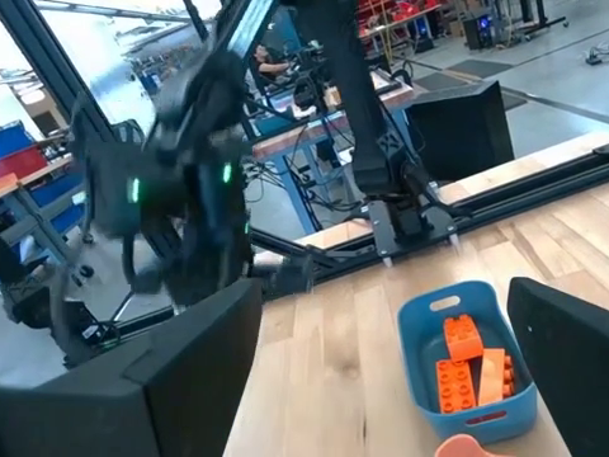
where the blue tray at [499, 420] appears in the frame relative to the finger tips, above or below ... Below.
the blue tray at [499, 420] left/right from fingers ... 10.3cm to the right.
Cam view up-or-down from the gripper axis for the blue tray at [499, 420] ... Down.
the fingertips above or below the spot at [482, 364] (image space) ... Above.
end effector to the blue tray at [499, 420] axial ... 14.5cm.
